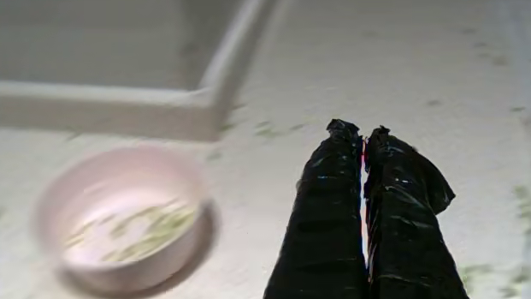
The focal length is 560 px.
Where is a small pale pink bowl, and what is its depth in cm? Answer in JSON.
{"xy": [129, 178], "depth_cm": 43.3}
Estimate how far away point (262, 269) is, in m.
0.398
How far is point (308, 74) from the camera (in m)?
0.571
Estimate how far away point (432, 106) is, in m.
0.523
